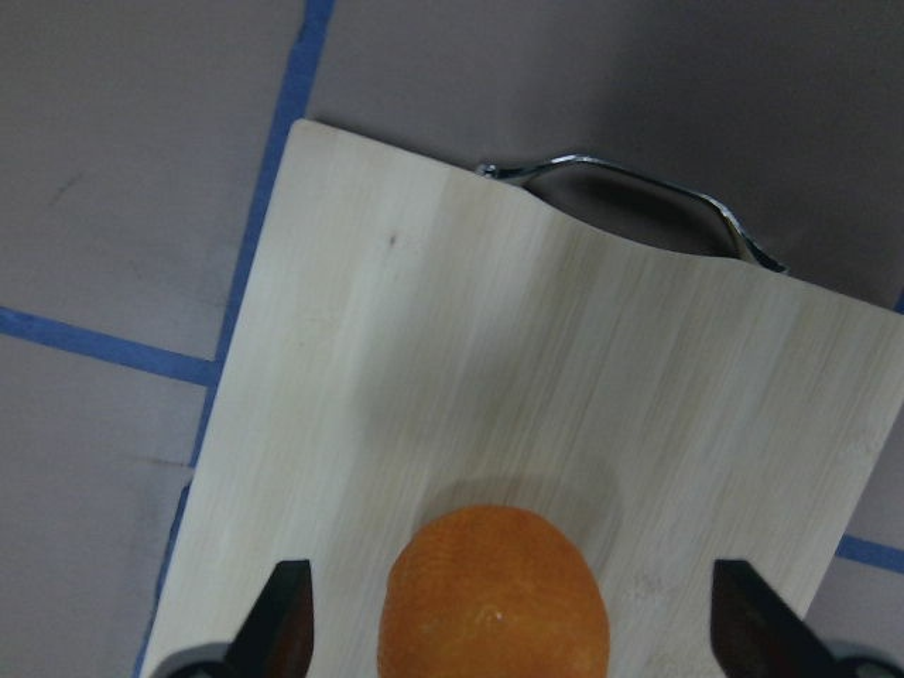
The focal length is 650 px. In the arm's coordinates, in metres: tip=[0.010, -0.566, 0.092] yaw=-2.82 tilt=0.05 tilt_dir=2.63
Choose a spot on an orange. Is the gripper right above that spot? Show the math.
Orange: at (495, 595)
Going straight down, the gripper lands at: (483, 465)
Gap right in the image ≈ -0.001 m
Gap up in the image ≈ -0.018 m
Image right, in the arm's axes = (cos(yaw), sin(yaw)) = (cos(-2.82), sin(-2.82)) = (-0.949, -0.316)
Image up, in the arm's axes = (-sin(yaw), cos(yaw)) = (0.316, -0.949)
Move = gap right · image right + gap up · image up = -0.001 · (-0.949, -0.316) + (-0.018) · (0.316, -0.949) = (-0.005, 0.017) m
New position = tip + move = (0.010, -0.566) + (-0.005, 0.017) = (0.005, -0.549) m
Distance to move = √((-0.005)² + 0.017²) = 0.018 m
Lined up (within 0.02 m)? 0.018 < 0.02, so yes
